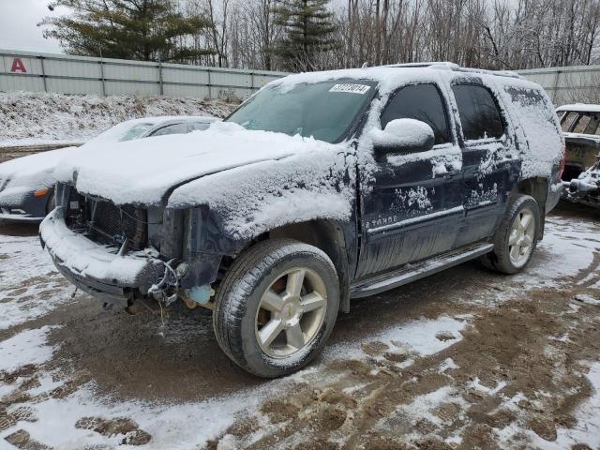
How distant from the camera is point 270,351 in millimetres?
2936

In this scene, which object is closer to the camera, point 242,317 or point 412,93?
point 242,317

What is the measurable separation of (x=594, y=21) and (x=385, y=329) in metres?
32.4

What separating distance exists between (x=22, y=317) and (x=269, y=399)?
2.30 metres

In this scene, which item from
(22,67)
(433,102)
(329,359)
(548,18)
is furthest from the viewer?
(548,18)

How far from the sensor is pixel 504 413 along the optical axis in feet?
8.75

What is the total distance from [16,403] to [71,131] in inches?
848

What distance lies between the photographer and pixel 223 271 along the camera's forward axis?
2.92m

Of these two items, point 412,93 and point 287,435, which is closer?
point 287,435

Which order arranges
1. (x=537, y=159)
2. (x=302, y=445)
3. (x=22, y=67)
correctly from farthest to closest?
(x=22, y=67), (x=537, y=159), (x=302, y=445)

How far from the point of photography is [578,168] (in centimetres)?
820

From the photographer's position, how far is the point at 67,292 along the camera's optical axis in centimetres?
434

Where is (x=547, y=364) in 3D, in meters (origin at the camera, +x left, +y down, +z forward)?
(-1.66, 0.93, 3.21)

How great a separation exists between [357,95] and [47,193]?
4393mm

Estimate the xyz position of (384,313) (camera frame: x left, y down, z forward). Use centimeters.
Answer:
(-71, 74, 400)

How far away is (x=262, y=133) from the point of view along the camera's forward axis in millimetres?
3594

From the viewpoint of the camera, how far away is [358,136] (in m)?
3.25

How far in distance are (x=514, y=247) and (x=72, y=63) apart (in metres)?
24.0

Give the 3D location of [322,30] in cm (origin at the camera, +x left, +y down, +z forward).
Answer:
(-153, -1347, 3325)

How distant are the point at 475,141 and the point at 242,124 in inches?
79.0

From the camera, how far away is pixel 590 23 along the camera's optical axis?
2847 centimetres

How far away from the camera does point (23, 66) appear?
22.1m

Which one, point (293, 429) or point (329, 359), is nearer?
point (293, 429)
